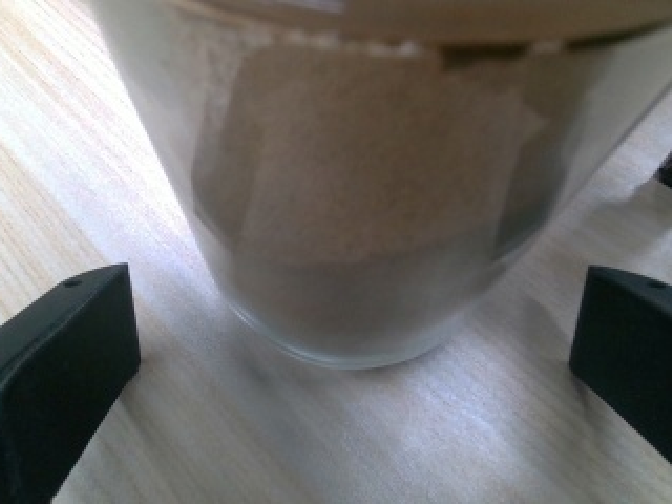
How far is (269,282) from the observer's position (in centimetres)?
8.8

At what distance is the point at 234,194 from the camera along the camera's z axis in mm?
69

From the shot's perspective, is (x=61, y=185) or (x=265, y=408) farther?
(x=61, y=185)

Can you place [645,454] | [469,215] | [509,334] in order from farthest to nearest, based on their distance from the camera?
[509,334] > [645,454] > [469,215]

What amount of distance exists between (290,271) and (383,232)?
0.065 ft

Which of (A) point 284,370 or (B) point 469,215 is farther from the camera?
(A) point 284,370

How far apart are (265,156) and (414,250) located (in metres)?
0.029

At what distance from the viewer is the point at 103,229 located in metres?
0.143

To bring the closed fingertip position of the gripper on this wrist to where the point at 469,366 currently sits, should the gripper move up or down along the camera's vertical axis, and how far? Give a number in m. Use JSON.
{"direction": "down", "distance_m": 0.025}

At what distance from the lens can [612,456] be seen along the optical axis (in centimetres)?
11.4

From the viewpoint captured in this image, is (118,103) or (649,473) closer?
(649,473)

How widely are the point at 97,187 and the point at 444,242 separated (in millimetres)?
126

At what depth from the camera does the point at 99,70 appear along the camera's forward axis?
173 mm

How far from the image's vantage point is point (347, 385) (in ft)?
0.409

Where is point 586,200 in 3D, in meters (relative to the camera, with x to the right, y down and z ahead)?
(0.081, -0.017, 0.151)

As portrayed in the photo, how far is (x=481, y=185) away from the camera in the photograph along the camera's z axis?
2.42 inches

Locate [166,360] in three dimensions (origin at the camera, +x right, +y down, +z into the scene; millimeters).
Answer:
(-48, 31, 126)

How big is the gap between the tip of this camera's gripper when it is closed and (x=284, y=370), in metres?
0.034

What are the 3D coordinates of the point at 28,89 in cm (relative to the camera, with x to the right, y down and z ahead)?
(-11.8, -6.2, 16.8)

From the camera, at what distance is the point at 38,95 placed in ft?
0.547

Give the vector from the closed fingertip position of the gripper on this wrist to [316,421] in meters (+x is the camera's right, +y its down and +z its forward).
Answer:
(-0.008, 0.038, 0.008)

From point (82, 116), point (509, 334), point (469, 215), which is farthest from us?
point (82, 116)

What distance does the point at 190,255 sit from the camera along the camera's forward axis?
14.0 cm

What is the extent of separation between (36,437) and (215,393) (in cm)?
6.1

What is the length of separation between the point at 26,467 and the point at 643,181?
18.0 centimetres

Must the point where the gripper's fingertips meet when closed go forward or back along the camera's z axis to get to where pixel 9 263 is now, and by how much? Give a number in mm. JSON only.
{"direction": "forward", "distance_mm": 24}

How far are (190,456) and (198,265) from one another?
0.178 ft
